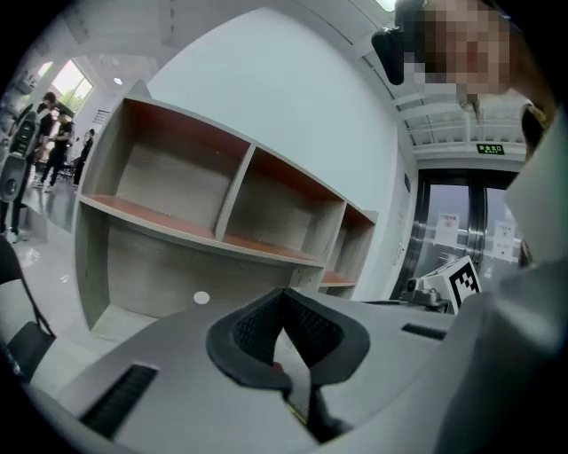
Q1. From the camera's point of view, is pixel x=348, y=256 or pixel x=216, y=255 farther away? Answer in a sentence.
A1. Pixel x=348, y=256 is farther.

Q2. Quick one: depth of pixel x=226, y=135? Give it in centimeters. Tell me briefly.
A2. Roughly 22.3 centimetres from the viewpoint.

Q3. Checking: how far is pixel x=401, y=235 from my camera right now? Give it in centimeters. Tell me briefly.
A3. Looks like 121.1 centimetres.

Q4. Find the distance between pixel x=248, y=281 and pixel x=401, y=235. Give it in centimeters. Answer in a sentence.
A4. They're about 164.4 centimetres apart.

